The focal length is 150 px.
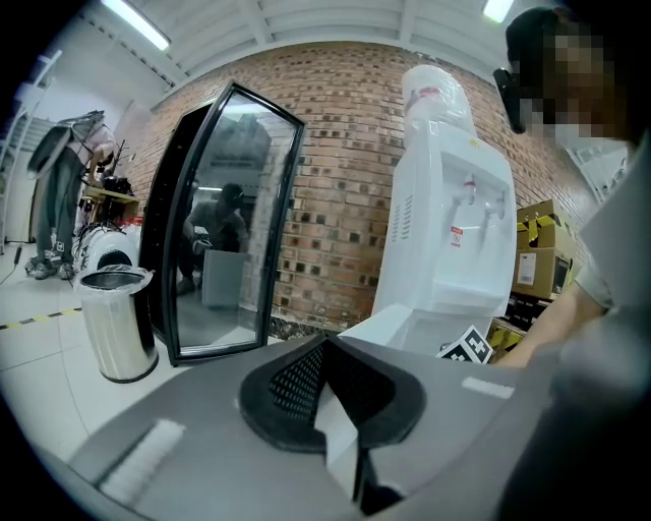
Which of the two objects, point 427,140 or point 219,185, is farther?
point 219,185

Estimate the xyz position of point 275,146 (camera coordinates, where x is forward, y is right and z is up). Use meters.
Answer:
(0.515, -0.197, 0.452)

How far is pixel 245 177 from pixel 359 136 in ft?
2.011

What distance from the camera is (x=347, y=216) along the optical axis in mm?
687

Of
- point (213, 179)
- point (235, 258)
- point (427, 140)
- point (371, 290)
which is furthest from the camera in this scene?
point (371, 290)

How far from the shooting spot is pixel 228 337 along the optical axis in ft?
1.650

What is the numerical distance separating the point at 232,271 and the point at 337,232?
1.519ft

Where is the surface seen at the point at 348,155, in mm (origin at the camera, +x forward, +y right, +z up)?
(678, 119, 521)

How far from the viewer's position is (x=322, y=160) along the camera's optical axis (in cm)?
69.4

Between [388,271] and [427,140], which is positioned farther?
[388,271]

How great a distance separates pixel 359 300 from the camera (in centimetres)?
68.7

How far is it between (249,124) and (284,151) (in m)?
0.172

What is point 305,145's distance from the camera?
2.308 ft

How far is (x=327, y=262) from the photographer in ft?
2.307

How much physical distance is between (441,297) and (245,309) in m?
0.630

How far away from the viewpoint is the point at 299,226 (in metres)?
0.716

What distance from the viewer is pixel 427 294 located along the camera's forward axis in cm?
26.0

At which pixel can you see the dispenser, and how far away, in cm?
(448, 245), 28.1 cm
